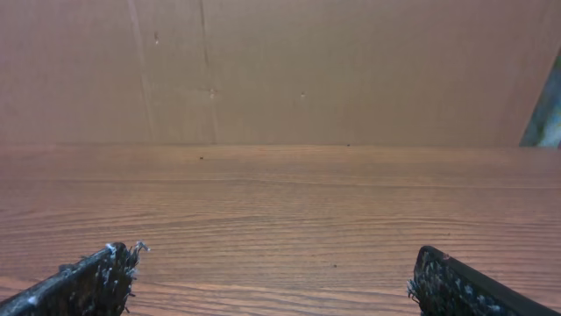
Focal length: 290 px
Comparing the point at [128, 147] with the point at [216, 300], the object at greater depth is the point at [128, 147].
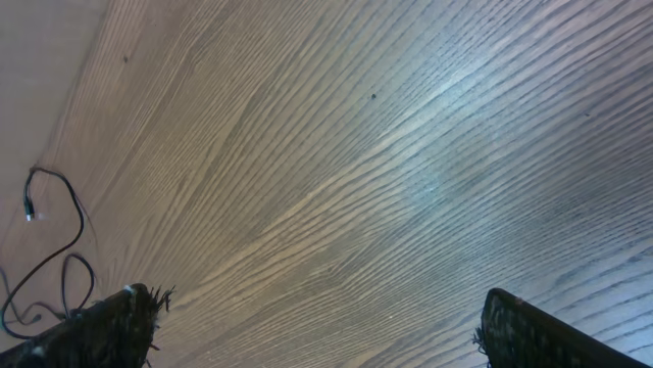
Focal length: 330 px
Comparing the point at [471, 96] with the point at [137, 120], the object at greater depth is the point at [137, 120].
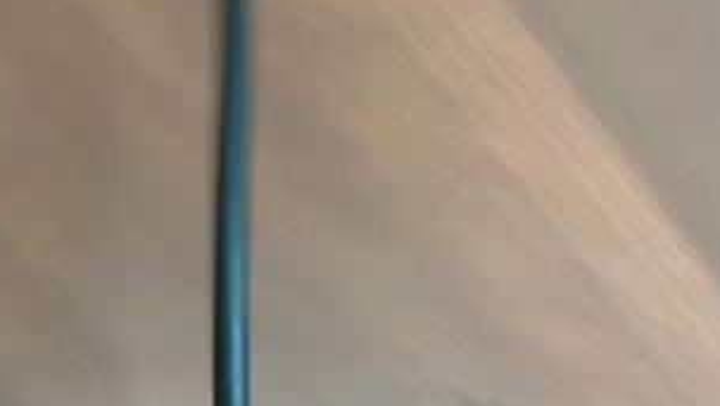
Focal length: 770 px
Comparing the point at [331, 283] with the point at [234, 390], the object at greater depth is the point at [331, 283].
